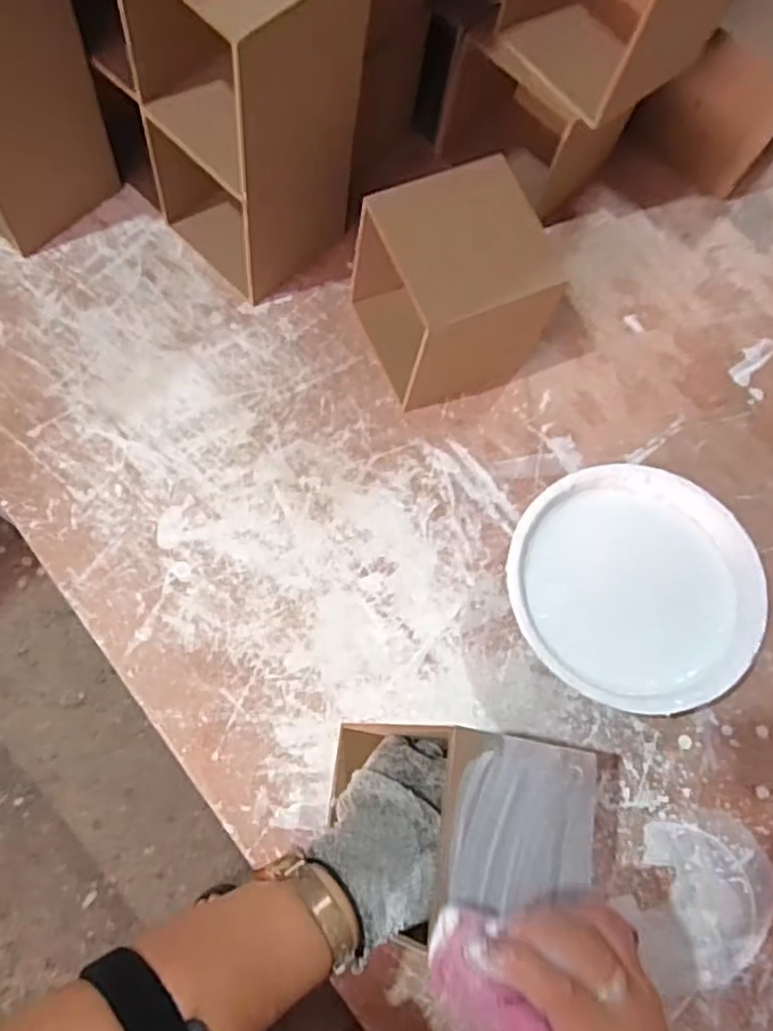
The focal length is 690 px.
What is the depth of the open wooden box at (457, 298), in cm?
52.3
